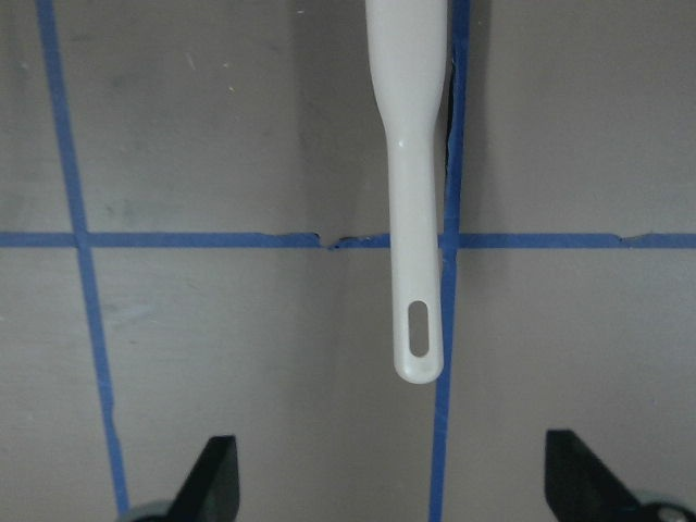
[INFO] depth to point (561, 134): 30.5 cm
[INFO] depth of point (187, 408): 36.0 cm
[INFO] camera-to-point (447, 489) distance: 37.7 cm
